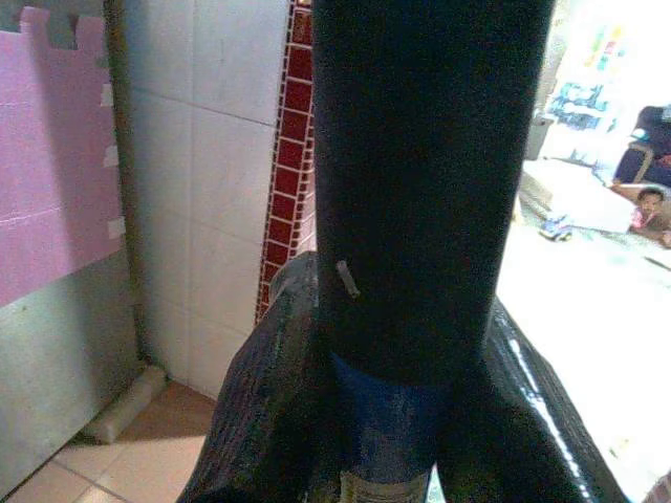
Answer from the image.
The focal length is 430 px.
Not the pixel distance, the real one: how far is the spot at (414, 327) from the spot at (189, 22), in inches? That's roughly 32.5 in.
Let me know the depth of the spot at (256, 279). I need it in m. About 0.880 m from the camera.
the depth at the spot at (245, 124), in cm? I'd estimate 75.7 cm.
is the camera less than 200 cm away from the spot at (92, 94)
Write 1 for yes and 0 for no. 1
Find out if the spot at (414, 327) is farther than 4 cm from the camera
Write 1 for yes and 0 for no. 1
